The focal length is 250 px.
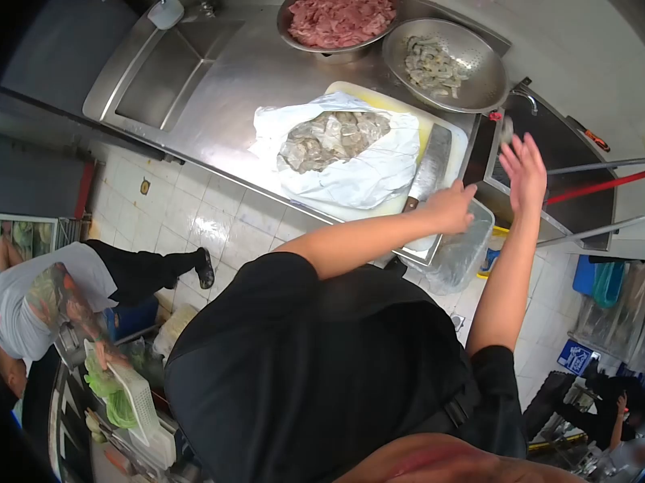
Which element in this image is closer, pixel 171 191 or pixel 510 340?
pixel 510 340

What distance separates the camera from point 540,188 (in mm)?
283

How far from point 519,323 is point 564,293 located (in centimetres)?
179.3

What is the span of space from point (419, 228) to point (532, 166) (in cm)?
23.4

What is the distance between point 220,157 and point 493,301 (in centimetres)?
72.7

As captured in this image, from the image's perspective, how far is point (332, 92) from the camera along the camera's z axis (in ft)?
1.742

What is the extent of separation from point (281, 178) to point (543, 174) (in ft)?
1.766

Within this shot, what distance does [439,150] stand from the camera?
52.0 centimetres

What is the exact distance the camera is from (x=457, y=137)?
1.707 ft

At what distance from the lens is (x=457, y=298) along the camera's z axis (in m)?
1.328

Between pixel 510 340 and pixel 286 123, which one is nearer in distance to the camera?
pixel 510 340

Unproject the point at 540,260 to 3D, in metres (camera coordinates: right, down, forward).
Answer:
(1.563, 0.156, 1.268)

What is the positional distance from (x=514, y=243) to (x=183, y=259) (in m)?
1.508

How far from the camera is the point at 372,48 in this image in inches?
22.00

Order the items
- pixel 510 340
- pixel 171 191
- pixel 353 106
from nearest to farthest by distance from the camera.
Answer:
1. pixel 510 340
2. pixel 353 106
3. pixel 171 191

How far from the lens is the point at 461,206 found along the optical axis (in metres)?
0.408

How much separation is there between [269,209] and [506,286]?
4.434 feet

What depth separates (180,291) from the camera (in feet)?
5.183

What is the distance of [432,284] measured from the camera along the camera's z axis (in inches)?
35.47

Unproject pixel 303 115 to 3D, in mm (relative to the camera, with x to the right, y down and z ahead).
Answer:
(-50, -291, 521)

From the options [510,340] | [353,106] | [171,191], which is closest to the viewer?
[510,340]

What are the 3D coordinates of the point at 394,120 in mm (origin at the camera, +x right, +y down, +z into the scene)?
(161, -278, 503)

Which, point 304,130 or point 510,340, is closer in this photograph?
point 510,340
